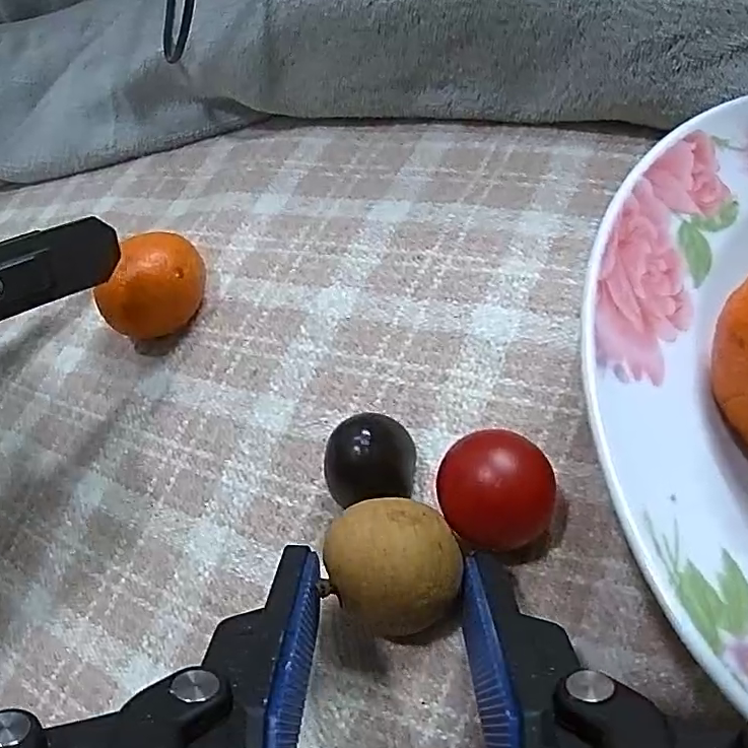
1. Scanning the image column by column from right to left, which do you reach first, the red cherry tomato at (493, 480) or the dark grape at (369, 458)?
the red cherry tomato
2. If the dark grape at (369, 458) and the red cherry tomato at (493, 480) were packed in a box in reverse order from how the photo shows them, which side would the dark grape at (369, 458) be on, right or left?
right
